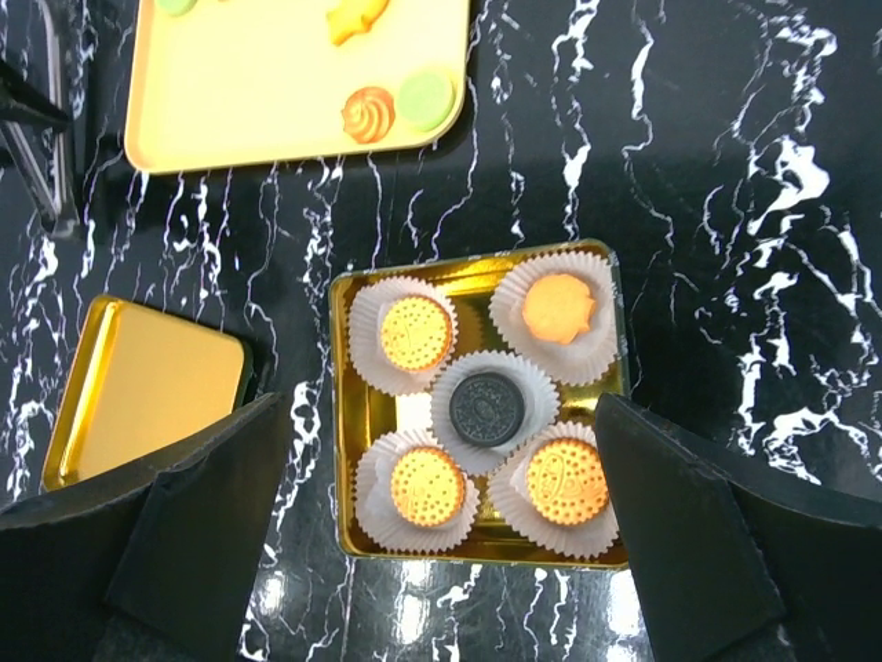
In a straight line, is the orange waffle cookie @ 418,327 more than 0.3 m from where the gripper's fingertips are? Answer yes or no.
No
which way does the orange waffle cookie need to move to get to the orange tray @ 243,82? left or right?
left
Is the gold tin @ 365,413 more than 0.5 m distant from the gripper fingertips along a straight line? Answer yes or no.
No
